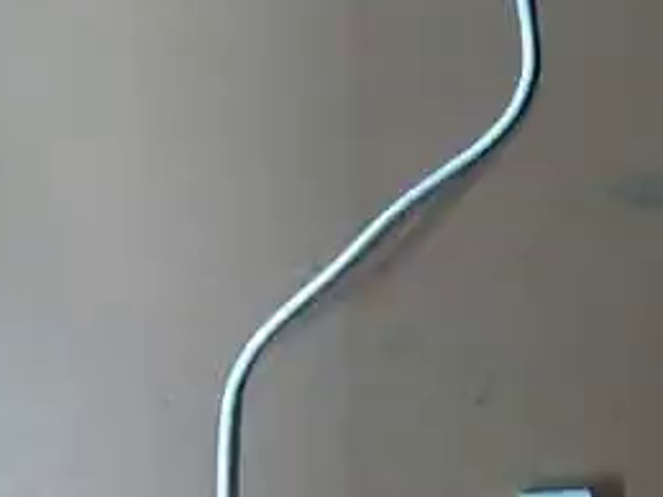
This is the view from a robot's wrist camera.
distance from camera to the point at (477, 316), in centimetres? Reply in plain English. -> The camera sees the point at (477, 316) at a depth of 58.9 centimetres.
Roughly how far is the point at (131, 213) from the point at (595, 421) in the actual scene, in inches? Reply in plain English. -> Measured point to point, the point at (131, 213) and the point at (595, 421) are 12.0 inches apart.
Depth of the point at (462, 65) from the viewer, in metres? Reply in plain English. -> Looking through the camera, the point at (462, 65) is about 0.596 metres away.
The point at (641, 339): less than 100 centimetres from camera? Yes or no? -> Yes
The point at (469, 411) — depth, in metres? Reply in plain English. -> The depth of the point at (469, 411) is 0.588 metres.
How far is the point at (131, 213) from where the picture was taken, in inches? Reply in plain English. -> From the lens, the point at (131, 213) is about 24.6 inches away.
